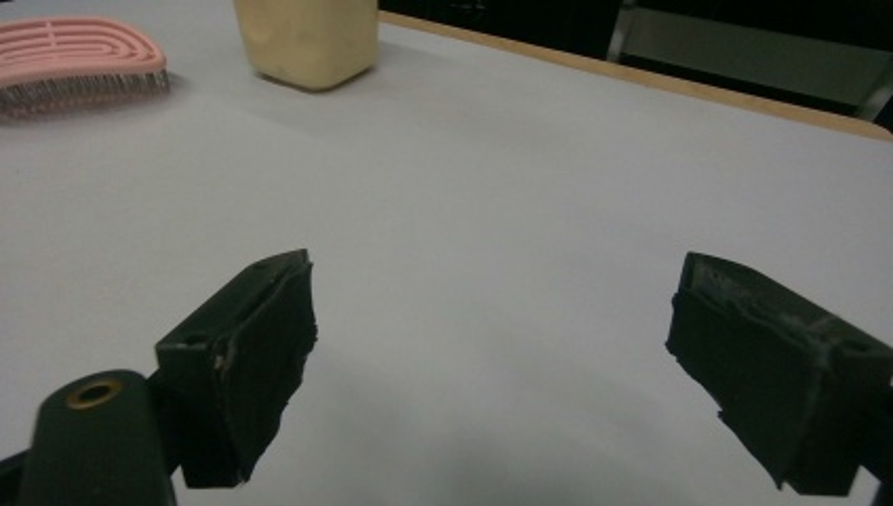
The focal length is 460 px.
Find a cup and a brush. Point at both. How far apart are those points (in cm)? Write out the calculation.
Cup: pixel (306, 39), depth ≈ 31.0 cm
Brush: pixel (72, 57), depth ≈ 28.7 cm
Offset across the image ≈ 14.3 cm
Depth offset = 31.0 - 28.7 = 2.3 cm
Distance = √(offset across the image² + depth offset²) = √(14.3² + 2.3²) = 14.5 cm
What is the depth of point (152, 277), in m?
0.20
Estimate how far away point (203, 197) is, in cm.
24.1
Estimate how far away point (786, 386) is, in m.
0.07
